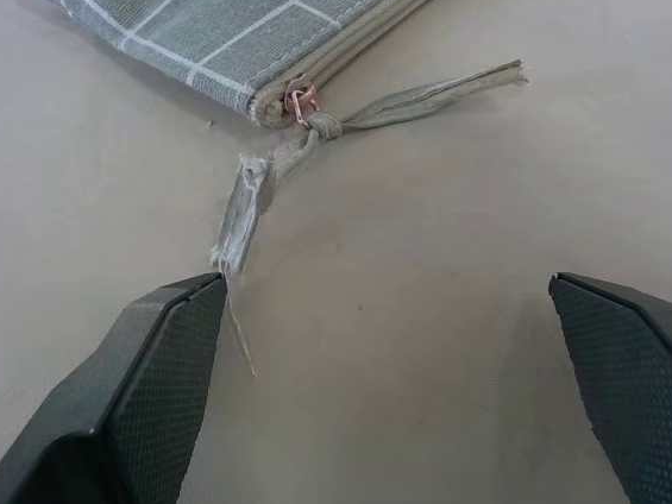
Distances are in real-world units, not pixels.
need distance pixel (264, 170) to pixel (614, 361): 8.3 cm
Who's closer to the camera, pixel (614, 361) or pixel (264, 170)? pixel (614, 361)
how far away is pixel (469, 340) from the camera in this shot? 10.1 cm
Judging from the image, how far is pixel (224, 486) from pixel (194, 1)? 14.9 cm
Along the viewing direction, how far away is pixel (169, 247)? 12.0 cm
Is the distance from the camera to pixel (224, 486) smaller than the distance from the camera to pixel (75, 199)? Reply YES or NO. YES
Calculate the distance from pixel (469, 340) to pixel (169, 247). 7.7 cm
